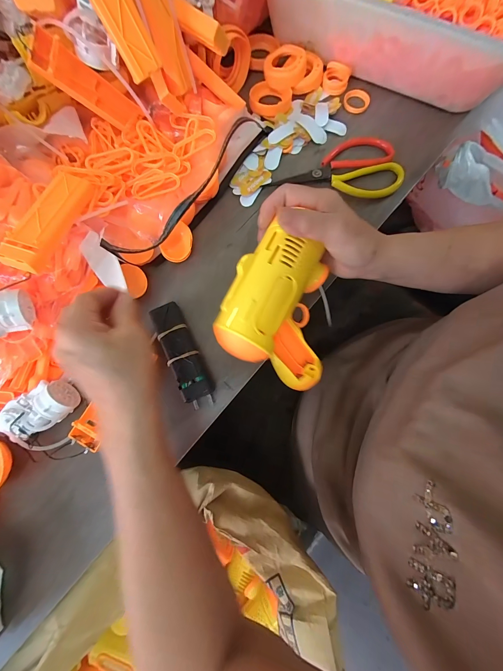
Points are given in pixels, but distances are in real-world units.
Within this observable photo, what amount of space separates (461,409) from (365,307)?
276 millimetres

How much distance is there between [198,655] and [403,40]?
58.4 centimetres

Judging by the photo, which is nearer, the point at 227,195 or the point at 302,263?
the point at 302,263

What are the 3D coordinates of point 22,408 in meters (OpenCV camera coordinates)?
(-0.226, 0.072, 0.257)

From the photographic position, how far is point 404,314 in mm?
400

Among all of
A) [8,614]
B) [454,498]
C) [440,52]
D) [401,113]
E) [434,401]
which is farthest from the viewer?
[401,113]

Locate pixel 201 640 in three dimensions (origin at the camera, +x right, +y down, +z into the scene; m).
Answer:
(-0.031, 0.189, 0.161)

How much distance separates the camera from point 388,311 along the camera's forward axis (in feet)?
1.337

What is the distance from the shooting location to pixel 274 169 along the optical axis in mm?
345

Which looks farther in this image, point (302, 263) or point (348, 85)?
point (348, 85)

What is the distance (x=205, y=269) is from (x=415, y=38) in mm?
347

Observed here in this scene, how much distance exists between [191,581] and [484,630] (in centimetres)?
16.4

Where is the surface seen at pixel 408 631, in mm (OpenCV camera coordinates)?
(75, 141, 124)

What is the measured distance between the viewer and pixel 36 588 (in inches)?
9.73

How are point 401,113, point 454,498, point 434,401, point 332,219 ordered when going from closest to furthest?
point 454,498, point 434,401, point 332,219, point 401,113

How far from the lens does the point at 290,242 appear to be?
0.225 meters

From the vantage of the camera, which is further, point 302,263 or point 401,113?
point 401,113

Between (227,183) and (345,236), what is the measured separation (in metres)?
0.197

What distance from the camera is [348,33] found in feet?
1.051

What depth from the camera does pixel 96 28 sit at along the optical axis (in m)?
0.248

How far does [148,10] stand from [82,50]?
0.245 feet

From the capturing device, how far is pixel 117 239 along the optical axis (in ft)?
0.927

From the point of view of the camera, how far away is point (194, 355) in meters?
0.279
